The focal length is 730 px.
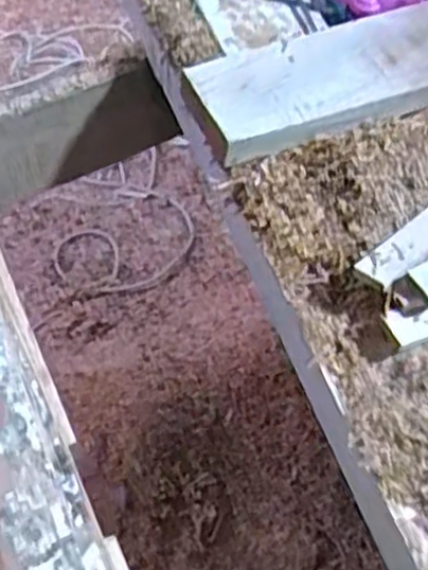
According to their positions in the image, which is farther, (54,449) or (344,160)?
(344,160)

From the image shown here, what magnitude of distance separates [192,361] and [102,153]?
1.158 feet

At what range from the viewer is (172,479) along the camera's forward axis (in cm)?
80.8

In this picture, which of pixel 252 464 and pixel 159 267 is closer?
pixel 252 464

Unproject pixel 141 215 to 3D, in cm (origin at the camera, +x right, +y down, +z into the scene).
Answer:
(-11.9, -11.3, 119.4)

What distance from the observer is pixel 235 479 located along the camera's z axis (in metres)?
0.822

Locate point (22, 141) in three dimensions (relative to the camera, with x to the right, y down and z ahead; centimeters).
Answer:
(-16.4, -12.3, 62.4)

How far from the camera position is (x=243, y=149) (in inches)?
19.21

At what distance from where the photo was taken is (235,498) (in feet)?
2.661

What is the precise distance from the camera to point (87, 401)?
866mm

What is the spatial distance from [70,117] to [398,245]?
323mm

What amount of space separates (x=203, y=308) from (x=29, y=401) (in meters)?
0.662

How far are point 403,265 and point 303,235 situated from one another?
0.069 meters

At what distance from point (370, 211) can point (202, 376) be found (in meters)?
0.485

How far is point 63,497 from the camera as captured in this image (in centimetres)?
37.3

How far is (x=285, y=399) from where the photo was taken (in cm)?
87.1

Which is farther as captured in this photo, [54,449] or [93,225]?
[93,225]

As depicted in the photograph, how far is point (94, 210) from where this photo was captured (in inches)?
46.92

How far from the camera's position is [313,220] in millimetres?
487

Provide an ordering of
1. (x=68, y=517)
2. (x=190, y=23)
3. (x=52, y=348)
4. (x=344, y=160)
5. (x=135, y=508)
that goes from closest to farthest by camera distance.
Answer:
1. (x=68, y=517)
2. (x=344, y=160)
3. (x=190, y=23)
4. (x=135, y=508)
5. (x=52, y=348)

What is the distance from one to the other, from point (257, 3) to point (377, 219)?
0.229m

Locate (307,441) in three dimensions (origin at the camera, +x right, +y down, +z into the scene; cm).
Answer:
(10.6, 17.8, 83.7)

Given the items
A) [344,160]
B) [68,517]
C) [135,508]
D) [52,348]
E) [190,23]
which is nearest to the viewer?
[68,517]
